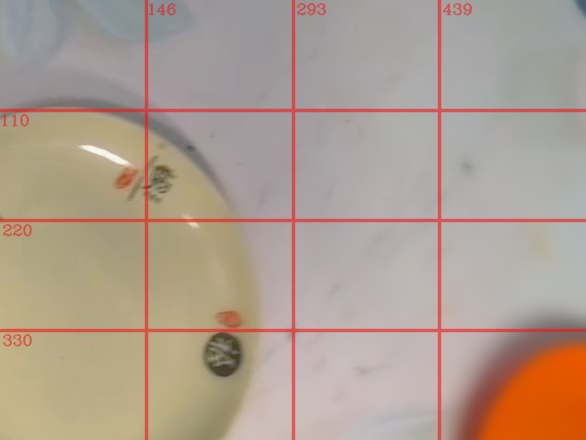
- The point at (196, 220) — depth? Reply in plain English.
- It's about 0.264 m away.
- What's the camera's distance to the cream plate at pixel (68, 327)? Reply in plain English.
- 0.227 m.
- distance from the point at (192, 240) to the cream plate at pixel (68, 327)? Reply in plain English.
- Straight line: 0.067 m.
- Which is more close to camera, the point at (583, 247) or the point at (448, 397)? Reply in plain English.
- Going with the point at (448, 397).
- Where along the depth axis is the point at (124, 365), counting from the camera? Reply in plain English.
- It's 0.237 m away.
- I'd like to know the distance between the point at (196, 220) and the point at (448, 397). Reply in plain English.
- About 0.164 m, straight-line.
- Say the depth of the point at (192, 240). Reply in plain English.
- Close to 0.263 m.
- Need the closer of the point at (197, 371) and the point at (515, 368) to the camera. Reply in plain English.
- The point at (197, 371) is closer.
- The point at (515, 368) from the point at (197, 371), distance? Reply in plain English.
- My estimate is 0.191 m.
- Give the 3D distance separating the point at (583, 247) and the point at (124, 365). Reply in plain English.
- My estimate is 0.288 m.
